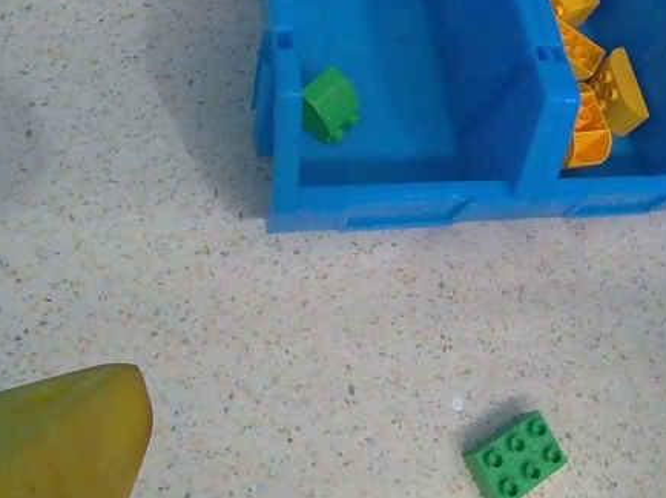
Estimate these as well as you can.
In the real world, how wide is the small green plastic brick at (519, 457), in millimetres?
About 34 millimetres across.
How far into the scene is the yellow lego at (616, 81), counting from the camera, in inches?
17.9 inches.
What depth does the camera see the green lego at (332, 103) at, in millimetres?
Estimated at 373 millimetres.
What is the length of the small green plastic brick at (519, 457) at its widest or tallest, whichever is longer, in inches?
around 2.0 inches
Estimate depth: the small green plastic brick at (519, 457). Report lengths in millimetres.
Roughly 327 millimetres from the viewpoint.
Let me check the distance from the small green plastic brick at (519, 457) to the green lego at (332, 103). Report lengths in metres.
That's roughly 0.233 metres.
